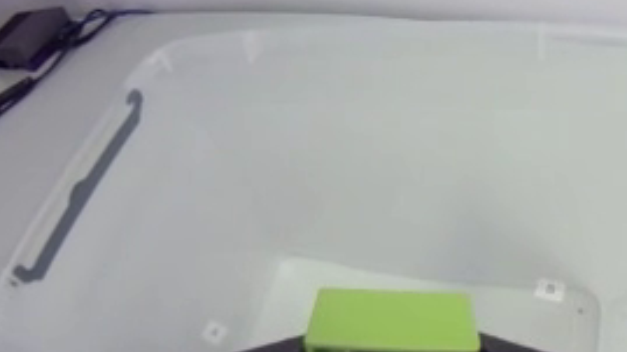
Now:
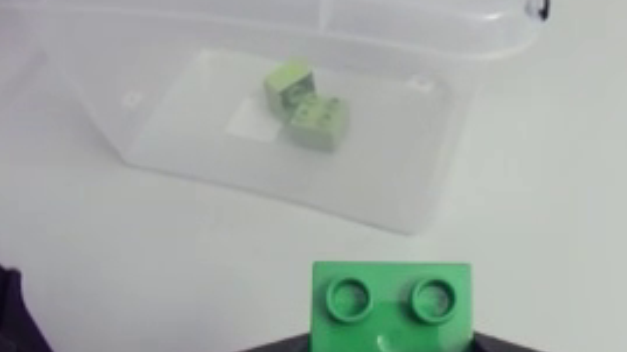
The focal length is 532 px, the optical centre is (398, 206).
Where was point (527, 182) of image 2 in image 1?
out of view
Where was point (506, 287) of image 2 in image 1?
out of view
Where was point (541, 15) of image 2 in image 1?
out of view
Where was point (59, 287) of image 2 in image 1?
out of view
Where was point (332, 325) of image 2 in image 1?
moved
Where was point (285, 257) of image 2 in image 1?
out of view
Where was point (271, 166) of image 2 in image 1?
out of view
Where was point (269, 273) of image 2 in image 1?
out of view
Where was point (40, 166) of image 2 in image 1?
out of view
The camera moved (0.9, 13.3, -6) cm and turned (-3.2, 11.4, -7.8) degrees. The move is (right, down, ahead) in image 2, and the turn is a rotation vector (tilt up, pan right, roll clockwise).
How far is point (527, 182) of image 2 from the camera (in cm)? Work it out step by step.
In image 1: out of view, so can't triangulate
Depth ≈ 35.0 cm
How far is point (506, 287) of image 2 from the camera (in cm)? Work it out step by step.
In image 1: out of view, so can't triangulate
Depth ≈ 30.5 cm
